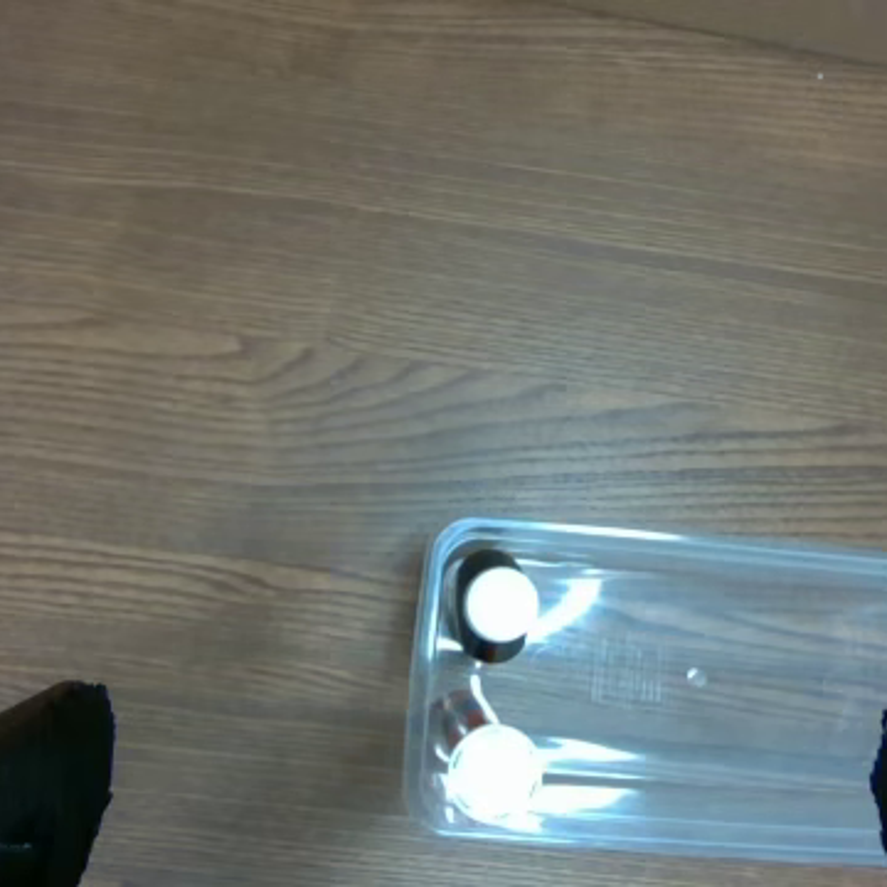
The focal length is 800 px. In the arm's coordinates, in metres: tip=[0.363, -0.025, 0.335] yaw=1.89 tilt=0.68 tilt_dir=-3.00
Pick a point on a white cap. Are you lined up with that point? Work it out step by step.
White cap: pixel (501, 592)
Spot straight below the gripper: (396, 644)
Offset right in the picture ≈ 0.038 m
Offset up in the picture ≈ 0.024 m
Picture right, in the arm's axes = (cos(yaw), sin(yaw)) = (cos(1.89), sin(1.89)) = (-0.314, 0.949)
Picture up, in the arm's axes = (-sin(yaw), cos(yaw)) = (-0.949, -0.314)
Move = offset right × picture right + offset up × picture up = 0.038 × (-0.314, 0.949) + 0.024 × (-0.949, -0.314) = (-0.035, 0.029) m
Goal = tip + move = (0.363, -0.025) + (-0.035, 0.029) = (0.328, 0.004) m
Distance to move = √((-0.035)² + 0.029²) = 0.045 m
Lined up (within 0.02 m)? 0.045 ≥ 0.02, so no
